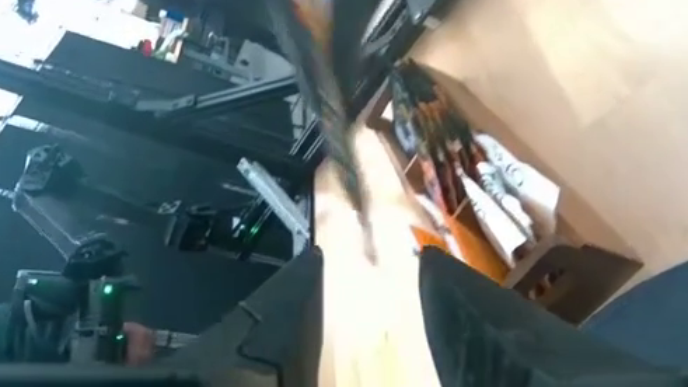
viewer distance to pixel column 667, row 344: 212 mm
camera-nearest of pixel column 23, row 117 and pixel column 576, row 341: pixel column 576, row 341
estimated 3D distance, pixel column 505, row 383 to pixel column 576, row 341: 12 mm
pixel column 472, row 181 depth (from camera): 253 mm
3D dist pixel column 472, row 181 to pixel column 673, row 111: 108 mm
pixel column 505, row 383 distance from lens: 66 mm
pixel column 673, row 111 distance from lens: 241 mm
